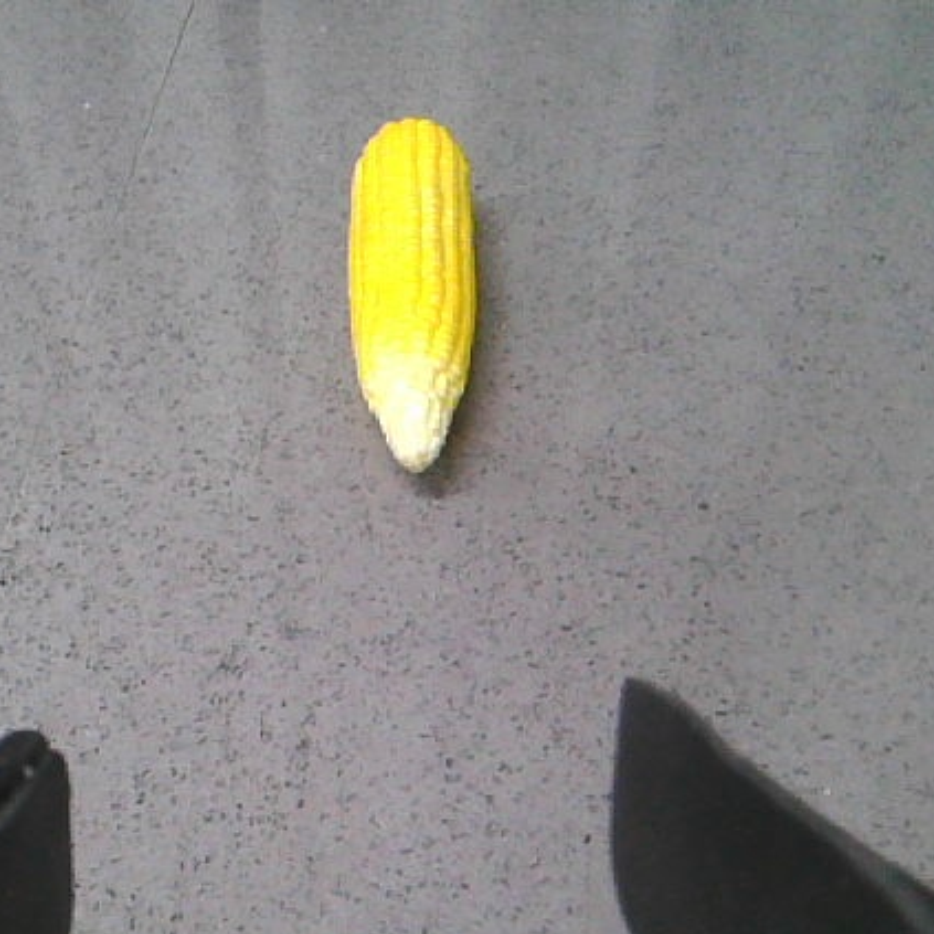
Not the length, the width: how wide is the corn? No need to be exact. Answer: 2 inches
